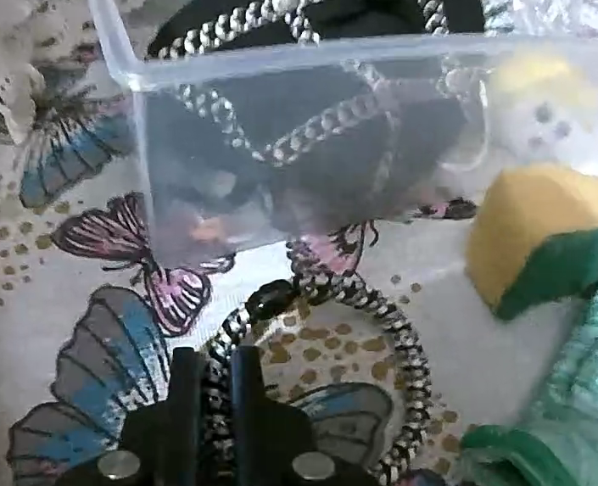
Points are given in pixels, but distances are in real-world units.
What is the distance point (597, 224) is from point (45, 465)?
0.17 meters

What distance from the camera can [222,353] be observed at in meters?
0.13

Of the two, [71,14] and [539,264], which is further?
[71,14]

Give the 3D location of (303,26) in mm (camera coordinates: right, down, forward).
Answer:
(3, -68, 156)

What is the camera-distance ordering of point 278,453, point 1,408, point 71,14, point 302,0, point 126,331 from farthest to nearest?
point 71,14
point 302,0
point 126,331
point 1,408
point 278,453

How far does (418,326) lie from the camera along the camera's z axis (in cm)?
15.4

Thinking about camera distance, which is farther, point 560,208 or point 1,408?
point 560,208

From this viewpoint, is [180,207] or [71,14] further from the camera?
[71,14]

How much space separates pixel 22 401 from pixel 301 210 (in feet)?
0.31

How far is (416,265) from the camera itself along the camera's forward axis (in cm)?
16.9

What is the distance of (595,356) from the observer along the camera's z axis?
0.456 ft

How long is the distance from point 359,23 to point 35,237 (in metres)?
0.12

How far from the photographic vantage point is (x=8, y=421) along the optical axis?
109mm

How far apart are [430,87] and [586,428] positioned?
3.96 inches

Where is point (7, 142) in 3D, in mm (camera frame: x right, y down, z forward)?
(-109, -38, 172)

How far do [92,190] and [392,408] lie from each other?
115 millimetres

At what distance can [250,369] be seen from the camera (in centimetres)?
11.0

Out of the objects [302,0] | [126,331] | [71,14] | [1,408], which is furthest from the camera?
[71,14]

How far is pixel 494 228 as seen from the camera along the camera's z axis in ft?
0.49

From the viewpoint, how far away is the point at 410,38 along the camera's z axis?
0.386ft

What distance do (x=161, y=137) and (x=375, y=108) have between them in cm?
5.5

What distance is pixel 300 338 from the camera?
5.69 inches

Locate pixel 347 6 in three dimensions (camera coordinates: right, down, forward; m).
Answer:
(0.018, -0.076, 0.157)
